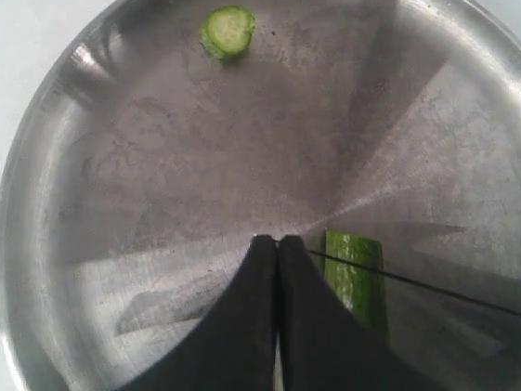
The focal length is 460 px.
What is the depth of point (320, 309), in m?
0.081
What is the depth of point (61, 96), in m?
0.187
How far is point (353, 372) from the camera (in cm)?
6.3
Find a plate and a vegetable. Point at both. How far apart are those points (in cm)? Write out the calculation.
Plate: at (383, 112), depth ≈ 21.7 cm
Vegetable: at (228, 28), depth ≈ 20.5 cm
Gap across the image ≈ 8.1 cm
Depth gap = 21.7 - 20.5 = 1.2 cm
Total distance = √(gap across the image² + depth gap²) = √(8.1² + 1.2²) = 8.2 cm
